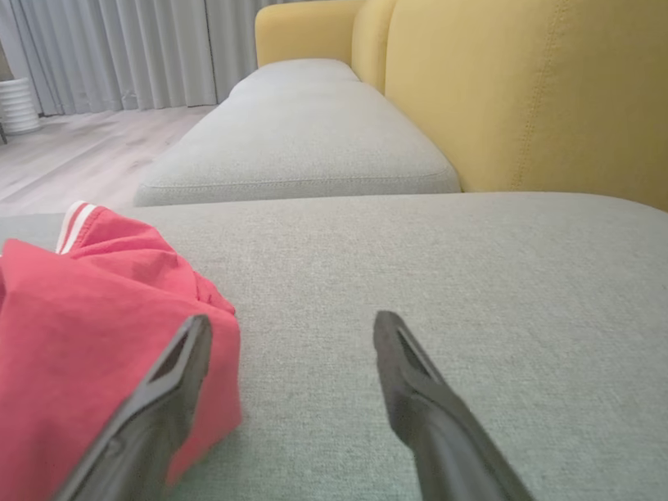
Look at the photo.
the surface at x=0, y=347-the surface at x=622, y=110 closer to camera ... The surface at x=0, y=347
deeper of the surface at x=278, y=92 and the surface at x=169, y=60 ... The surface at x=169, y=60
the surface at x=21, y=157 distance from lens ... 2.3 m
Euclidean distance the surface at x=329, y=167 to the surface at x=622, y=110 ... 0.4 m
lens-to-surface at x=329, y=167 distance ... 0.7 m
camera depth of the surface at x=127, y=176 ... 1.8 m
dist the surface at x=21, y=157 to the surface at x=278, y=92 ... 2.0 m
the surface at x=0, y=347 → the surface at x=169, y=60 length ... 4.1 m
